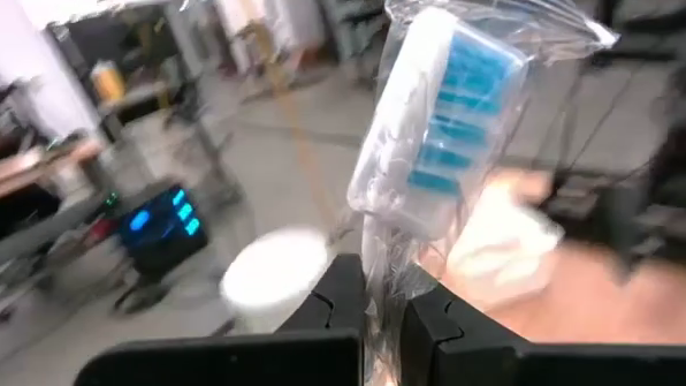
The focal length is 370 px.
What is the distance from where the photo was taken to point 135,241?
2.259 meters

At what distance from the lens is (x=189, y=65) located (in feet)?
8.442

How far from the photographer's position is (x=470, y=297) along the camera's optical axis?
1.694 ft

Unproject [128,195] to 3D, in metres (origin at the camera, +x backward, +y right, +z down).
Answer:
(-2.396, -1.395, 0.015)

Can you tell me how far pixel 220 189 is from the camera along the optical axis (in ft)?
9.838

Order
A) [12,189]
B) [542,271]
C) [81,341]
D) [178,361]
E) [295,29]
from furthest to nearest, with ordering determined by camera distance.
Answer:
[295,29], [12,189], [81,341], [542,271], [178,361]

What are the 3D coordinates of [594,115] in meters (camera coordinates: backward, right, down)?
(-2.530, 1.704, -0.523)

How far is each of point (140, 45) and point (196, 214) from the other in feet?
3.803

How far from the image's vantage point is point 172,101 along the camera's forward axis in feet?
8.510

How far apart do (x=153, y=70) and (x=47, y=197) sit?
1067 millimetres

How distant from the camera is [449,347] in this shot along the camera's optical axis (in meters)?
0.056

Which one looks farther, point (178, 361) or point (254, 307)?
point (254, 307)

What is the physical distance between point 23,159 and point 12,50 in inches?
39.92

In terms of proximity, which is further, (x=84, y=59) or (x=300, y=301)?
(x=84, y=59)

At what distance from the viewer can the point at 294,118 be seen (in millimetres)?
4608

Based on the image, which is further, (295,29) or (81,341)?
(295,29)

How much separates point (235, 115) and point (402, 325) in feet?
18.262

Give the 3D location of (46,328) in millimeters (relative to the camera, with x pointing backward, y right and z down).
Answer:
(-2158, -1755, 804)

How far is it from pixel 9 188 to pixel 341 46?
15.749ft

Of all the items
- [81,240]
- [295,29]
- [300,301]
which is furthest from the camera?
[295,29]

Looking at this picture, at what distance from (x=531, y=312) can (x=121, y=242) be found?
2341 mm

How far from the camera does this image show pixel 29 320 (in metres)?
2.265

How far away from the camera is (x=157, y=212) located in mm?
2321
